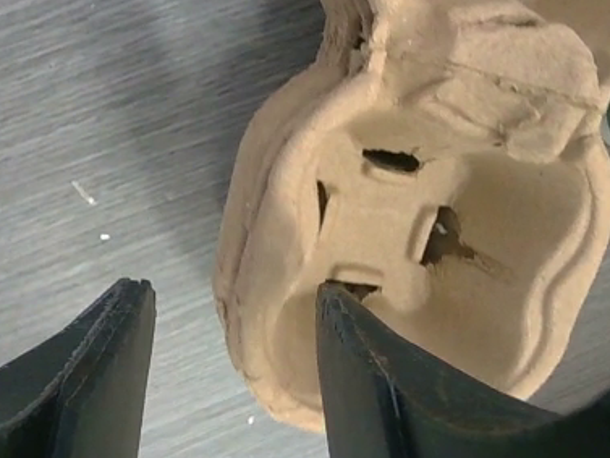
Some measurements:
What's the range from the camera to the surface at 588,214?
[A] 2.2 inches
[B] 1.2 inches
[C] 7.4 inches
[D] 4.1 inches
C
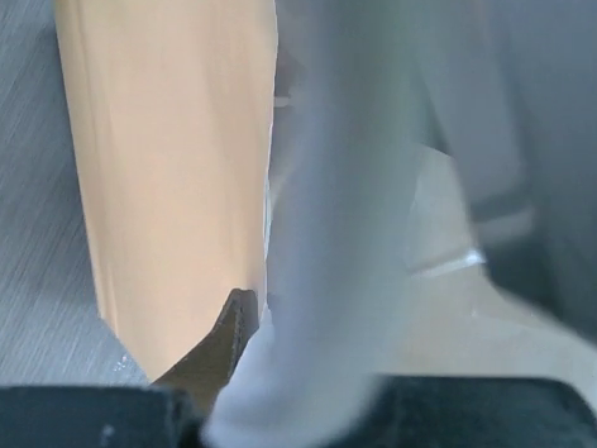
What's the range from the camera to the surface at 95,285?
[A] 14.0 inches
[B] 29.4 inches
A
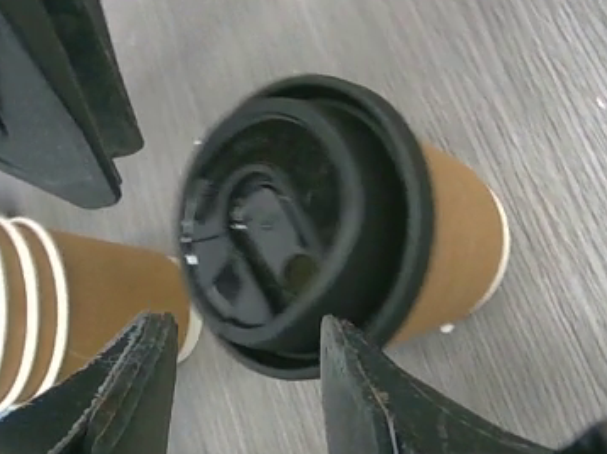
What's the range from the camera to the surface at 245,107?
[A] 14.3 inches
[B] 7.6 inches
B
